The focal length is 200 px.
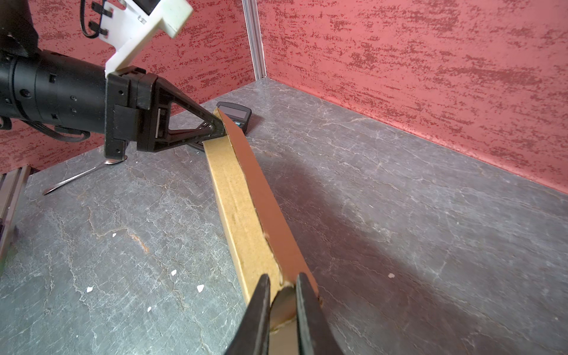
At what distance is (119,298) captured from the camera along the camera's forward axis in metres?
0.26

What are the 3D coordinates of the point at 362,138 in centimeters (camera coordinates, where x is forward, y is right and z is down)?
(43.6, 17.8, -6.9)

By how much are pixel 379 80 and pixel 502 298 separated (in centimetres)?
40.5

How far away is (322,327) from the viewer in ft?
0.21

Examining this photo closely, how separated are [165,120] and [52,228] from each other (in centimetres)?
35.7

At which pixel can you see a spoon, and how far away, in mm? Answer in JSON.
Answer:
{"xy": [80, 175], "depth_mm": 452}

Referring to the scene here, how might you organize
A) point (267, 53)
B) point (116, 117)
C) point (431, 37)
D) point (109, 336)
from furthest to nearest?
point (267, 53) → point (431, 37) → point (109, 336) → point (116, 117)

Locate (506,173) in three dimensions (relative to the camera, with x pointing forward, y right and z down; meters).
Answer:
(0.329, 0.373, 0.002)

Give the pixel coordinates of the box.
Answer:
(245, 196)

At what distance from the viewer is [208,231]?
1.039 feet

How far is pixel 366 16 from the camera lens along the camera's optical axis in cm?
41.5

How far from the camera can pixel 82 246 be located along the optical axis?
323 mm

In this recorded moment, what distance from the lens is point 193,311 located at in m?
0.24

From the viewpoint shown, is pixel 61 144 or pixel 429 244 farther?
pixel 61 144

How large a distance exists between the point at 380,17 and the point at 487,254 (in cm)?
41.4

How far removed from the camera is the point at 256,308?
7.2cm

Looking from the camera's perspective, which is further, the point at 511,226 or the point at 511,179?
the point at 511,179

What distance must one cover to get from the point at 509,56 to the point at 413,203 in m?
0.24

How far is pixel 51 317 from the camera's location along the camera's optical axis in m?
0.25
